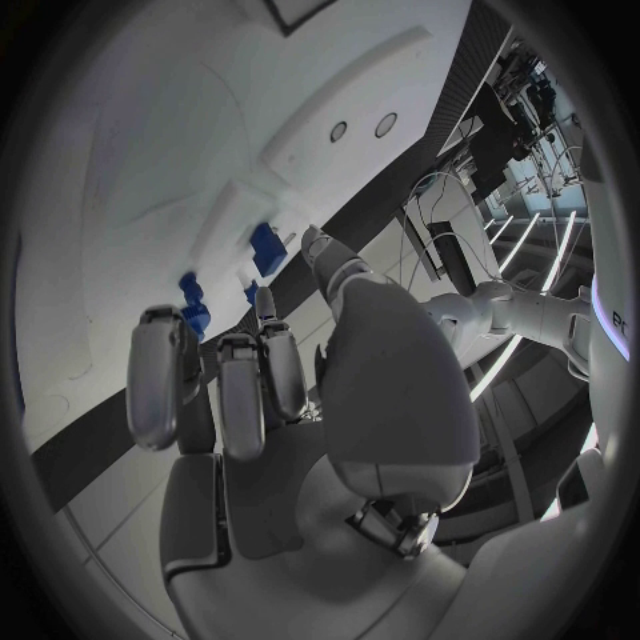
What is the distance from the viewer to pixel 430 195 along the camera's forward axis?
100.7 cm

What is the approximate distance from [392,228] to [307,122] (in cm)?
143.7

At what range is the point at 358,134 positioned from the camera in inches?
3.81

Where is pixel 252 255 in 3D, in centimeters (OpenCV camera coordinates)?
(-5.5, -4.6, 15.0)

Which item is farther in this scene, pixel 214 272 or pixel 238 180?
pixel 214 272

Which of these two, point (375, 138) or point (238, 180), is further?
point (375, 138)

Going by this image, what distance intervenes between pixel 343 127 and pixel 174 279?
135 mm

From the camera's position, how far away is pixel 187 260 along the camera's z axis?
0.320ft

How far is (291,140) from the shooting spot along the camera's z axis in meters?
0.074

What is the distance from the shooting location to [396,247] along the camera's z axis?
50.94 inches

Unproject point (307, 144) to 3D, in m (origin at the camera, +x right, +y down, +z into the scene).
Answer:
(-0.004, -0.079, 0.083)

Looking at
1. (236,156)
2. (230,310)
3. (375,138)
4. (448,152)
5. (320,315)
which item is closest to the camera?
(236,156)

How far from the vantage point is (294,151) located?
8.2cm

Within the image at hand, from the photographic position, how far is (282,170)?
90 mm

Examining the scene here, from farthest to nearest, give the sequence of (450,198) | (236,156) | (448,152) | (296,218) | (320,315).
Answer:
(320,315) → (450,198) → (448,152) → (296,218) → (236,156)

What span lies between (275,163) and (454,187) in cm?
151.6

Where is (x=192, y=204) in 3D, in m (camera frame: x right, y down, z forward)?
(-0.060, -0.046, 0.069)

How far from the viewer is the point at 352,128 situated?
8.9 centimetres

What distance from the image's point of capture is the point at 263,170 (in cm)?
8.4

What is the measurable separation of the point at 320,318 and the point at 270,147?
162.8 cm

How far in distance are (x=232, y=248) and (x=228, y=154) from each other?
67mm
